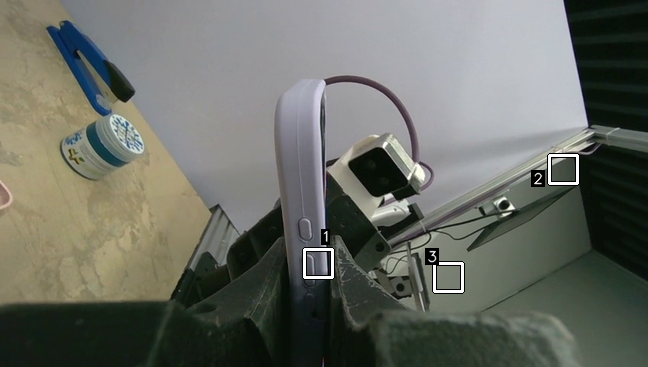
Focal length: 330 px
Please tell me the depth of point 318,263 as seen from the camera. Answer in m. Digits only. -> 0.1
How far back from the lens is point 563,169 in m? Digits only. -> 2.8
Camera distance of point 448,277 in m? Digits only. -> 3.0
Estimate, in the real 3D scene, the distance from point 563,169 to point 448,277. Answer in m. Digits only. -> 1.4
